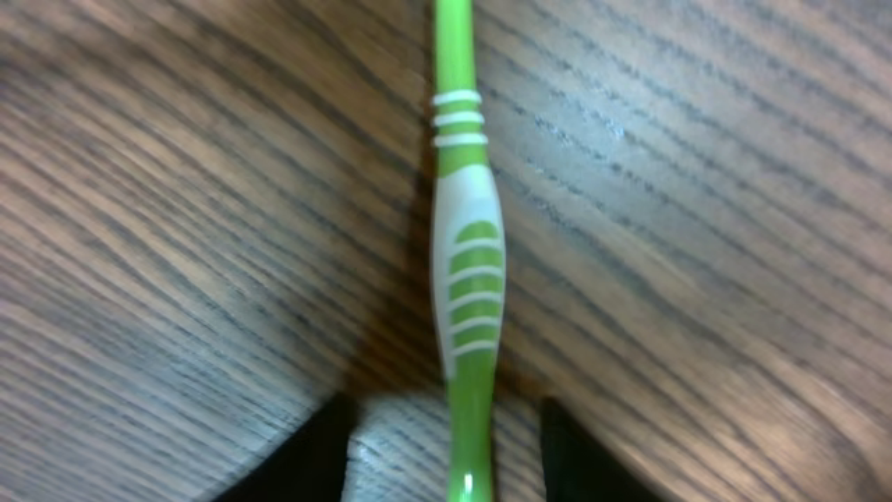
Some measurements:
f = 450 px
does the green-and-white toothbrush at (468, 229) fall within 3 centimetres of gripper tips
No
